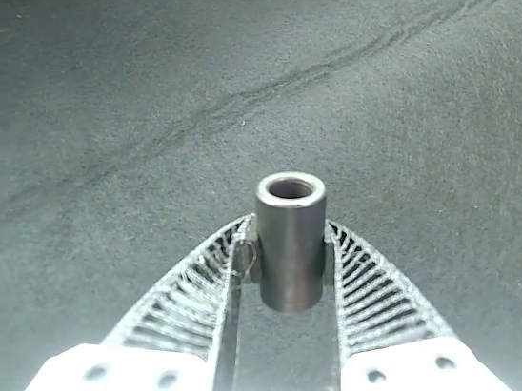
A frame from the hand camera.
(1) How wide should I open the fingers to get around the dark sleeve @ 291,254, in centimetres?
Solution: 1.8
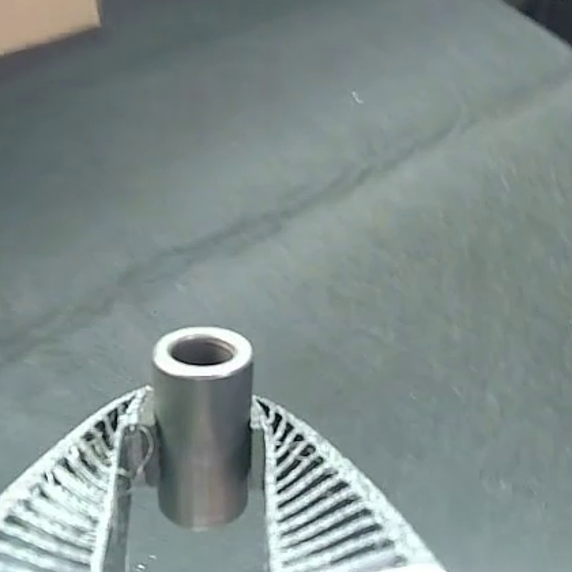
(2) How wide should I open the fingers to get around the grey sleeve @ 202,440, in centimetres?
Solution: 1.8
